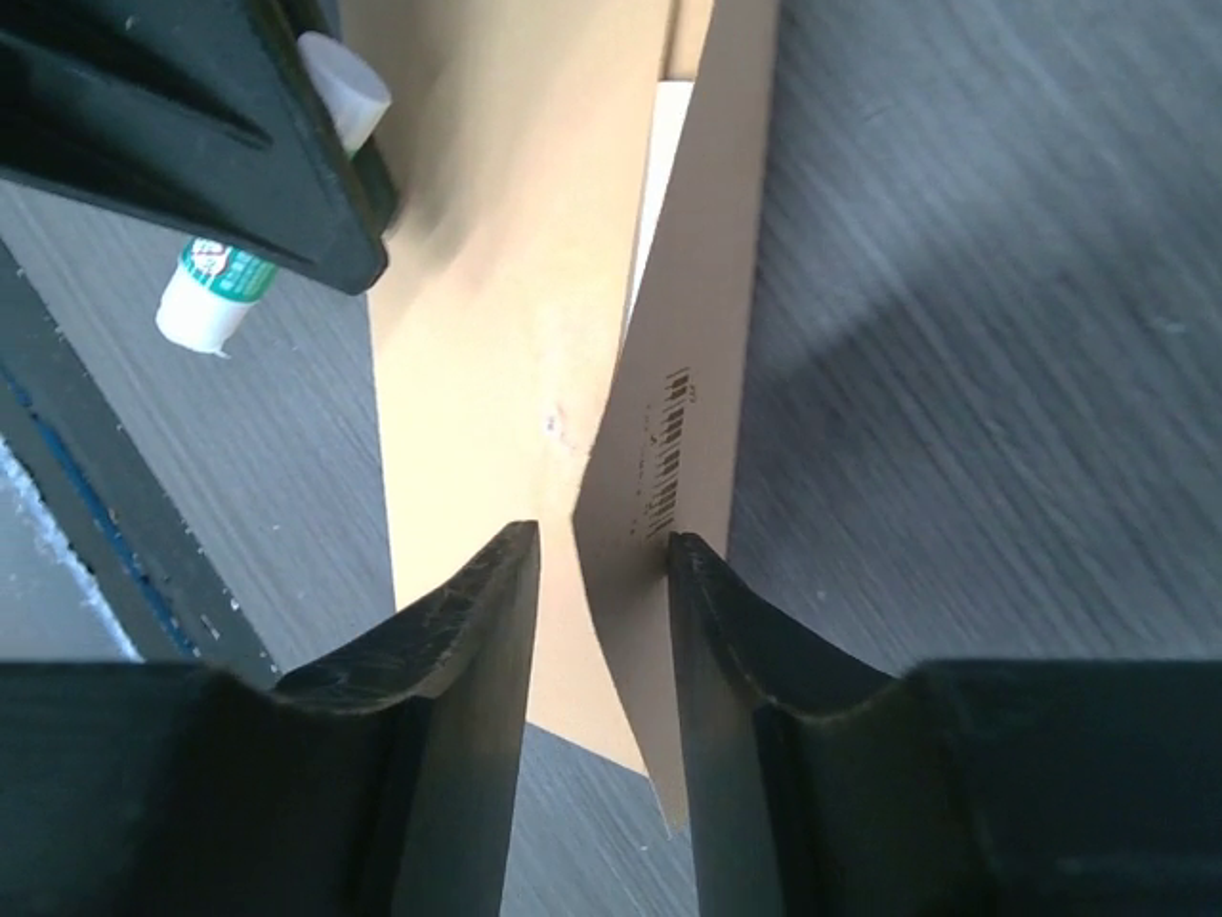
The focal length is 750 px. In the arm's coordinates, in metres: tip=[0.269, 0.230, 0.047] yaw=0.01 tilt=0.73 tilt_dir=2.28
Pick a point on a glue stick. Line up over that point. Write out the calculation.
Glue stick: pixel (218, 281)
Going straight down, the gripper lands at: (672, 494)
Gap right in the image ≈ -0.093 m
Gap up in the image ≈ 0.048 m
Image right, in the arm's axes = (cos(yaw), sin(yaw)) = (cos(0.01), sin(0.01)) = (1.000, 0.010)
Image up, in the arm's axes = (-sin(yaw), cos(yaw)) = (-0.010, 1.000)
Move = gap right × image right + gap up × image up = -0.093 × (1.000, 0.010) + 0.048 × (-0.010, 1.000) = (-0.093, 0.047) m
Goal = tip + move = (0.269, 0.230) + (-0.093, 0.047) = (0.176, 0.277) m
Length of the move = √((-0.093)² + 0.047²) = 0.104 m
Lined up already (within 0.02 m)? 0.104 ≥ 0.02, so no
